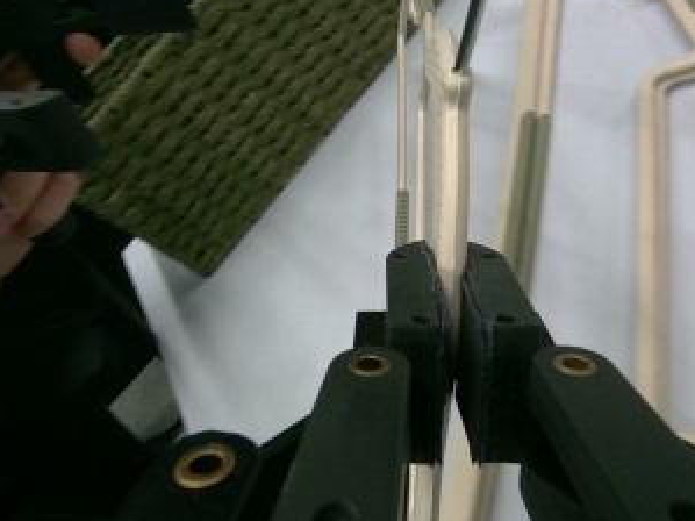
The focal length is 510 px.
Question: How far back from the lens is the basket @ (256, 103), in m?
Answer: 0.340

Question: I need to know: is the surface at (528, 38) nearer the camera than the surface at (635, 47) is?
Answer: no

Question: Give me the range from the camera to the surface at (638, 373). Use m.
Answer: 0.147

Question: please estimate depth for the surface at (228, 161)
Use m.
Answer: 0.347

